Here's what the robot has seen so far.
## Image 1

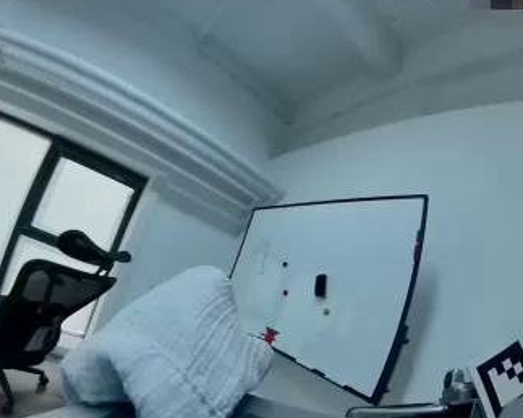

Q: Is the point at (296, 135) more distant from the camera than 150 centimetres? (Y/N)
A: Y
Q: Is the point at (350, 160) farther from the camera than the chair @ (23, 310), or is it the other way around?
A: The point at (350, 160)
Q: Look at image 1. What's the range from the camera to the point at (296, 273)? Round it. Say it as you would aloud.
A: One hundred forty-two centimetres
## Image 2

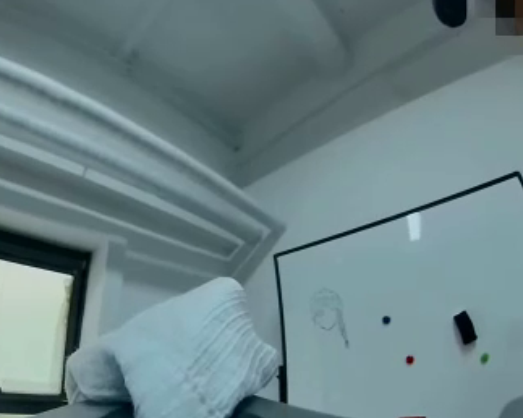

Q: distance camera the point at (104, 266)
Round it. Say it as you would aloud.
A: One hundred two centimetres
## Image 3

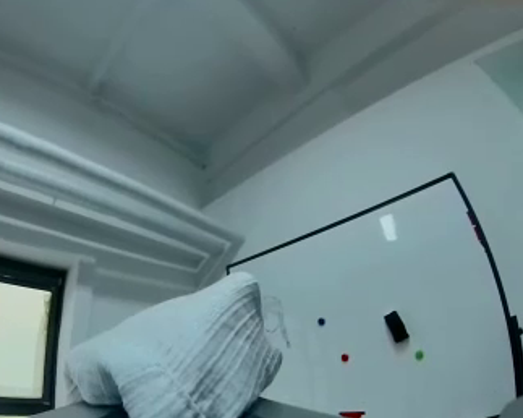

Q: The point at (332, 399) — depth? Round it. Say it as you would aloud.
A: Eighty-six centimetres
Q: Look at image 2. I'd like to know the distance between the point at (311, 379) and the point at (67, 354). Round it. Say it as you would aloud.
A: One hundred twenty-four centimetres
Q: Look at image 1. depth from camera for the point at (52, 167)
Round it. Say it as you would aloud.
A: One hundred sixty-two centimetres
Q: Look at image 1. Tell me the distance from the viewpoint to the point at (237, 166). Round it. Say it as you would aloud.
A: Two hundred five centimetres
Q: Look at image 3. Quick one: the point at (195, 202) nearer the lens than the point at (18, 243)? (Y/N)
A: N
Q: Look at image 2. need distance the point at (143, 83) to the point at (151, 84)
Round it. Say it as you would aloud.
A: Seven centimetres
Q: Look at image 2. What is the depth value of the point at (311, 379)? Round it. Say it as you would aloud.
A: Ninety-eight centimetres
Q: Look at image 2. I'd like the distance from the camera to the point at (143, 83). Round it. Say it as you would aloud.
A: One hundred seventy-three centimetres
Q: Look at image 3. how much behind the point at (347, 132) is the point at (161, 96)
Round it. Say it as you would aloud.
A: Thirty-nine centimetres
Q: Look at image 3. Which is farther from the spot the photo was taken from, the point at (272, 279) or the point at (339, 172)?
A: The point at (339, 172)
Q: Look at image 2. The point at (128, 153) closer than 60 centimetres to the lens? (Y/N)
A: N
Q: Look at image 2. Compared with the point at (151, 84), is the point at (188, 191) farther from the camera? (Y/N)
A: N
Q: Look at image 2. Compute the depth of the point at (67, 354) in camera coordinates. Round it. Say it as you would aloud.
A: Eighty-three centimetres
